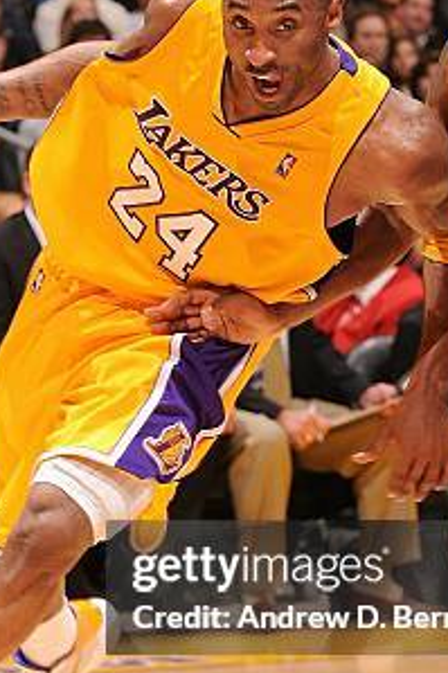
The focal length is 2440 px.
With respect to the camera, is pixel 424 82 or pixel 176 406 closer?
pixel 176 406

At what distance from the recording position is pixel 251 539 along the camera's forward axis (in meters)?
9.90

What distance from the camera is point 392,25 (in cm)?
1433

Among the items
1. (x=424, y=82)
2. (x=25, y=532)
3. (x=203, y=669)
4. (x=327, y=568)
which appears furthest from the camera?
(x=424, y=82)

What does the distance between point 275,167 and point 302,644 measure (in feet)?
14.3

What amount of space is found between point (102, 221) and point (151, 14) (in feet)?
1.58

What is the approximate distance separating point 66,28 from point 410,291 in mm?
2775

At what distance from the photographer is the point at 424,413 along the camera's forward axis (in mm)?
5575

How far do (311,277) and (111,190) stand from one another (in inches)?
19.9

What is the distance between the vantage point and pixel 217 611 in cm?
1011

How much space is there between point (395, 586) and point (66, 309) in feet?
16.0

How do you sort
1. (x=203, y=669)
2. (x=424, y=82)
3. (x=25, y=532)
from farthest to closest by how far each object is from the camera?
(x=424, y=82)
(x=203, y=669)
(x=25, y=532)

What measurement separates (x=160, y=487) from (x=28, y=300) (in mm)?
587

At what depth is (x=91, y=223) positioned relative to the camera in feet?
18.3

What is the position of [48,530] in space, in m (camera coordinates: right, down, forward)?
(-0.36, 0.40, 5.06)

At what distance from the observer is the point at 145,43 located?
545 centimetres

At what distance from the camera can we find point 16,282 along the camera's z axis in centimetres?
961

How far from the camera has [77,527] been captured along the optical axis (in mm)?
5089

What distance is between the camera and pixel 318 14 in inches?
203

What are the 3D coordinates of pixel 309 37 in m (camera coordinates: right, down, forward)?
(0.18, -0.63, 5.16)

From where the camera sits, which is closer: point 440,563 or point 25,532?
point 25,532

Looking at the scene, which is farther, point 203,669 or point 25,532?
point 203,669

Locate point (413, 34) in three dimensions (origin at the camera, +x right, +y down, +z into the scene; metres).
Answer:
(1.16, -1.86, 15.04)
